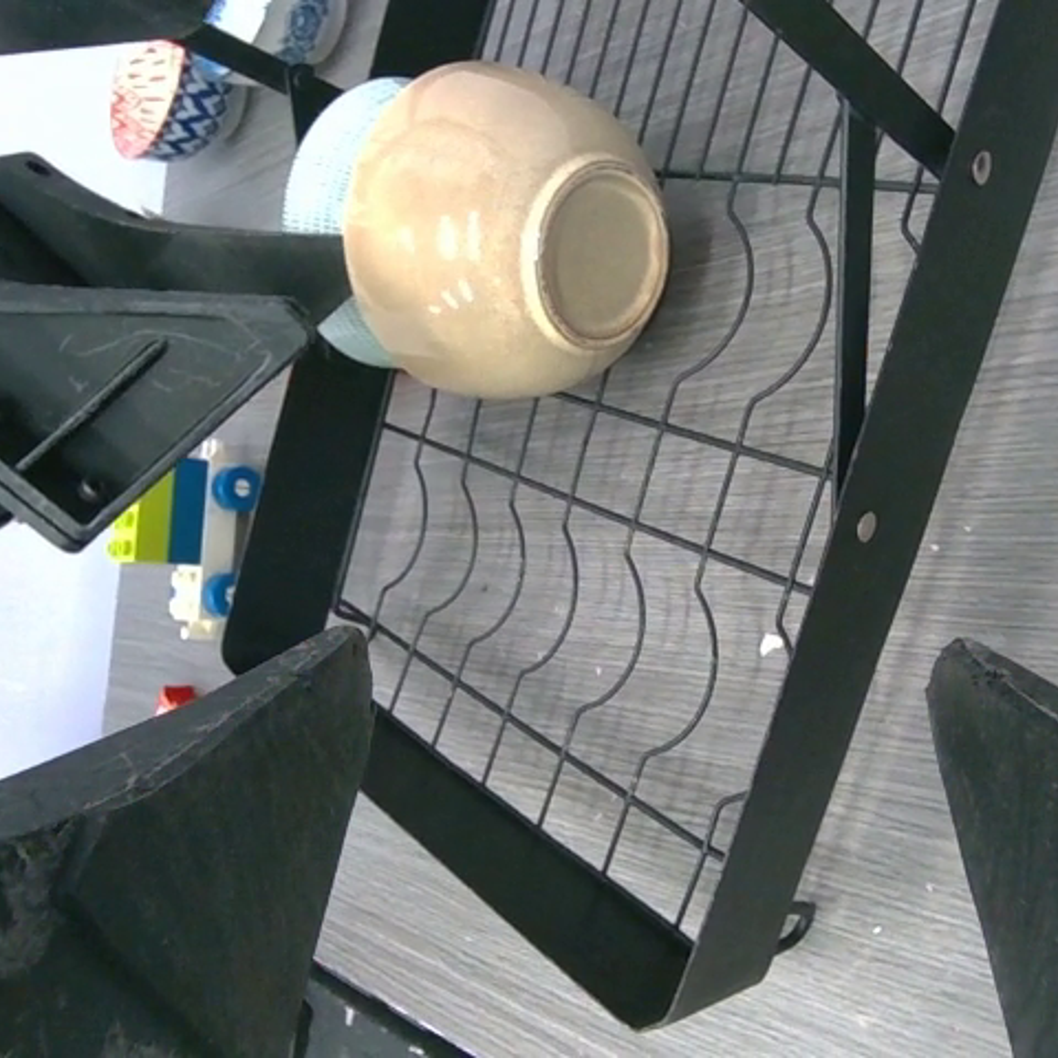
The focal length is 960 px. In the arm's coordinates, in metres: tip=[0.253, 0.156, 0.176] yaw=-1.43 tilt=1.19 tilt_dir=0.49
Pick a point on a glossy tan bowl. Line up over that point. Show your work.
Glossy tan bowl: at (505, 214)
Spot straight below the gripper: (1030, 685)
Gap right in the picture ~ -0.102 m
Gap up in the picture ~ 0.136 m
Picture right, in the arm's axes = (cos(yaw), sin(yaw)) = (cos(-1.43), sin(-1.43)) = (0.140, -0.990)
Picture up, in the arm's axes = (-sin(yaw), cos(yaw)) = (0.990, 0.140)
Move = gap right * picture right + gap up * picture up = -0.102 * (0.140, -0.990) + 0.136 * (0.990, 0.140) = (0.120, 0.120) m
New position = tip + move = (0.253, 0.156) + (0.120, 0.120) = (0.373, 0.276) m
Length of the move = sqrt(0.120**2 + 0.120**2) = 0.170 m
Lined up before moving (within 0.02 m)? 0.170 >= 0.02, so no
